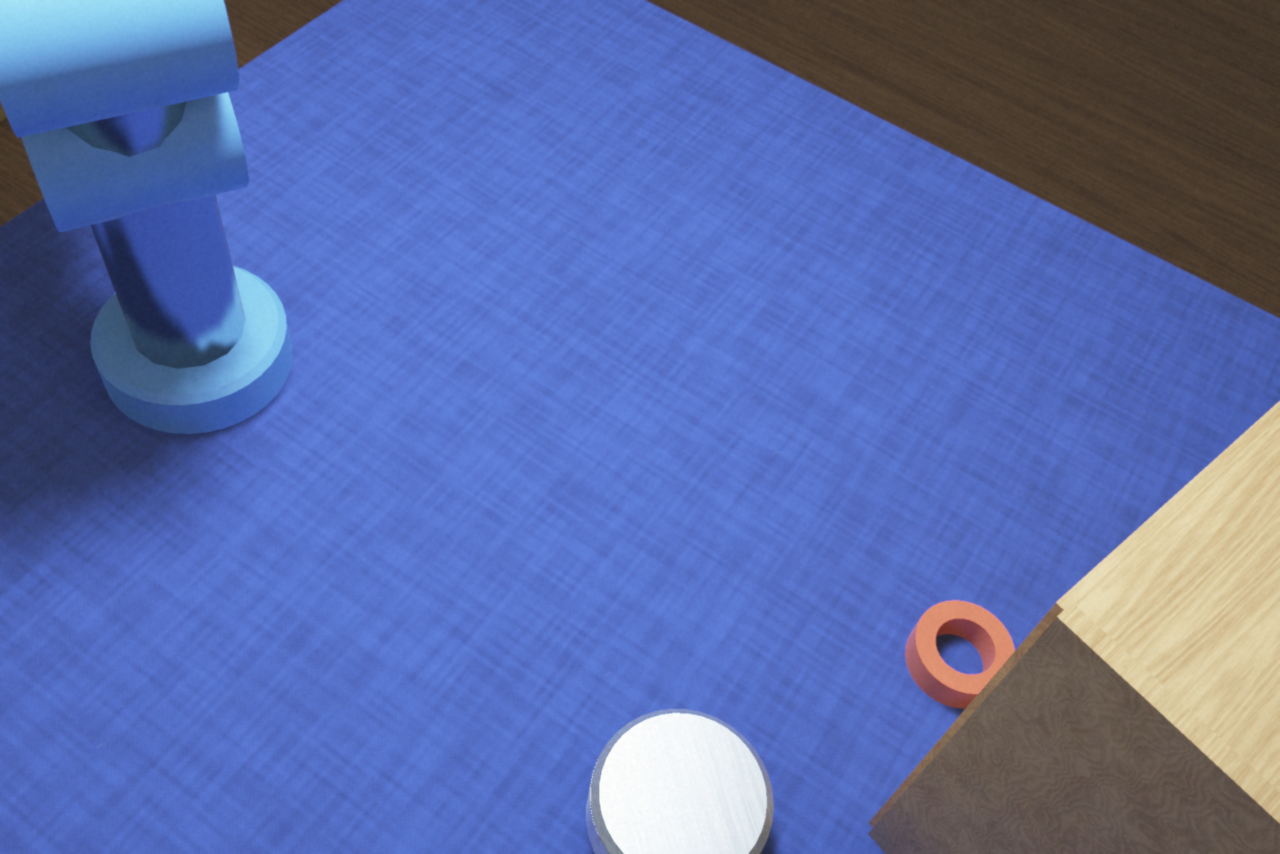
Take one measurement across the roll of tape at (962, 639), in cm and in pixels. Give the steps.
Real span: about 5.6 cm
Edges: (921, 688), (987, 611)
Apparent span = sqrt((987 - 921)^2 + (688 - 611)^2) = 101 px
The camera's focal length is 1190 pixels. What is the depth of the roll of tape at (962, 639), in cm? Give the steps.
Distance = focal length * real span / apparent span = 1190 * 5.6 / 101 = 66.0 cm
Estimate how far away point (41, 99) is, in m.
0.447
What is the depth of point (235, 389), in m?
0.651
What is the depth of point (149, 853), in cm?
53.8
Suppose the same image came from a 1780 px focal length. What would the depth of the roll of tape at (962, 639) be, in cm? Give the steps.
Distance = focal length * real span / apparent span = 1780 * 5.6 / 101 = 98.7 cm
